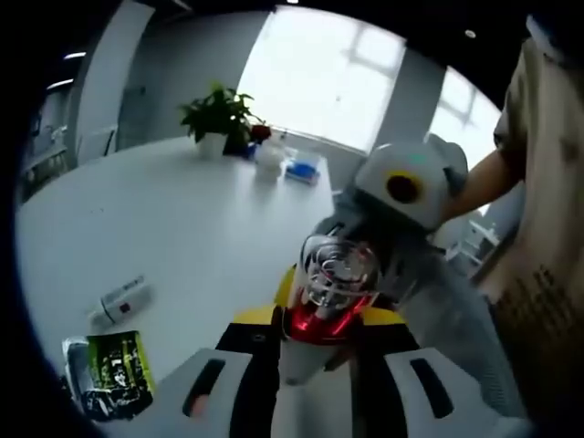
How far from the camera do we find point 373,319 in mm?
86

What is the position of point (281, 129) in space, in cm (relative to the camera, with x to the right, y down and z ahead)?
(-33.9, -109.3, 200.7)

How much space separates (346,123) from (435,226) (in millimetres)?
2181

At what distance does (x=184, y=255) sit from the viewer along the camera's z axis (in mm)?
280

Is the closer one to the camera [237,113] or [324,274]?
[324,274]

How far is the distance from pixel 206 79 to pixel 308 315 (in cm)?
267.9

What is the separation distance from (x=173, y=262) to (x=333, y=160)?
2.099 m

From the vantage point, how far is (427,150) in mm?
121

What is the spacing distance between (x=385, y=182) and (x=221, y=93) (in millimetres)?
936

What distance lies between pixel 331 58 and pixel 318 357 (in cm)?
247.6

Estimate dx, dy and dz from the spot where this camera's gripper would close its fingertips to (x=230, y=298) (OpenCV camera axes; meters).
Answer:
(-0.113, 0.056, 0.121)

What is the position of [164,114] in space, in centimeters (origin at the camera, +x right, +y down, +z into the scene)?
(-195.5, -146.8, 169.5)

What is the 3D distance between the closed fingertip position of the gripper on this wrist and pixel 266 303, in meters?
0.163

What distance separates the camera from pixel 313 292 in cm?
9.2

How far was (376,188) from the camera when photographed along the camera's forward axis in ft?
0.454

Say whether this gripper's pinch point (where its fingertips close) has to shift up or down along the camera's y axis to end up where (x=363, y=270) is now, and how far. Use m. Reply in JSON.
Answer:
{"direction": "up", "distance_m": 0.027}

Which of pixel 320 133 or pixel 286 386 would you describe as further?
pixel 320 133

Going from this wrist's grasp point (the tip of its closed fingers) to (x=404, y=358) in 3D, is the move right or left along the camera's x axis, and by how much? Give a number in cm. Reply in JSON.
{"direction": "right", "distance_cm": 3.6}

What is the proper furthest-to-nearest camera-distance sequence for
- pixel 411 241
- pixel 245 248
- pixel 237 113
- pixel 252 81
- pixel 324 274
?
pixel 252 81, pixel 237 113, pixel 245 248, pixel 411 241, pixel 324 274

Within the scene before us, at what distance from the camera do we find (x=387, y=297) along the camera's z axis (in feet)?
0.435

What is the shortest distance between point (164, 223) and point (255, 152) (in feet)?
2.398

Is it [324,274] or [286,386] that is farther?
[286,386]

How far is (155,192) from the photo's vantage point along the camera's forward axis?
0.405 meters

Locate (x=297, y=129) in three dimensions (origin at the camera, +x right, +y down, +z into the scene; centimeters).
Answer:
(-15.1, -109.5, 202.7)

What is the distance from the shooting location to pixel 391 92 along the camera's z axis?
1.689 metres

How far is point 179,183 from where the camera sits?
0.491 metres

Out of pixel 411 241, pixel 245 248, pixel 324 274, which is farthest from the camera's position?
pixel 245 248
